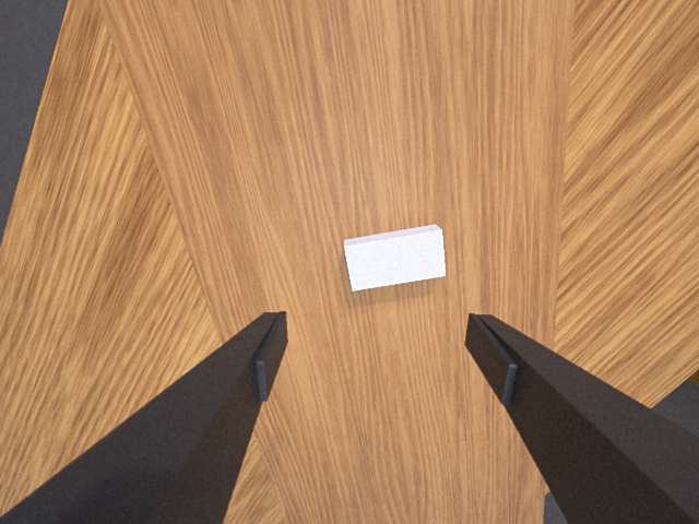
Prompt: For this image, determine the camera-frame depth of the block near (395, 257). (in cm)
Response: Around 22.7 centimeters.

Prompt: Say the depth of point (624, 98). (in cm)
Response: Around 21.1 centimeters.

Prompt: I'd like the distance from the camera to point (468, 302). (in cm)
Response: Around 26.0 centimeters.

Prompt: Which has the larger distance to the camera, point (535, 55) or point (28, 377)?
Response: Point (28, 377).

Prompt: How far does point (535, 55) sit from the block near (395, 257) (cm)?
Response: Around 16.1 centimeters.

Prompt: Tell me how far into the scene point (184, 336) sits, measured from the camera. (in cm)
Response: Around 27.2 centimeters.

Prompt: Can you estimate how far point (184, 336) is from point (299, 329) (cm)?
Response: Around 10.4 centimeters.

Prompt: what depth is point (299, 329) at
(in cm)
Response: Around 26.8 centimeters.

